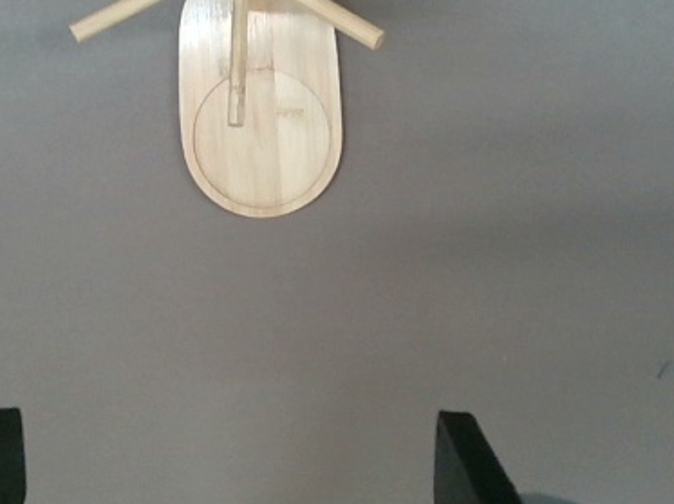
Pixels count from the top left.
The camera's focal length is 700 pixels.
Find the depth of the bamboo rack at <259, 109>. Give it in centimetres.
~58.4 centimetres
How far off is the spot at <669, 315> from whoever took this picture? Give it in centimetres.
~66.3 centimetres
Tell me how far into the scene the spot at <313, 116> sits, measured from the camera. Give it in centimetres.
~58.8 centimetres
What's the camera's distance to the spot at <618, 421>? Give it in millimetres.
~688 millimetres
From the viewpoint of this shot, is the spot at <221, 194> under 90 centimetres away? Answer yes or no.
yes
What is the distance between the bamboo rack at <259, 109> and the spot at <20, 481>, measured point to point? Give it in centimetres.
~46.4 centimetres
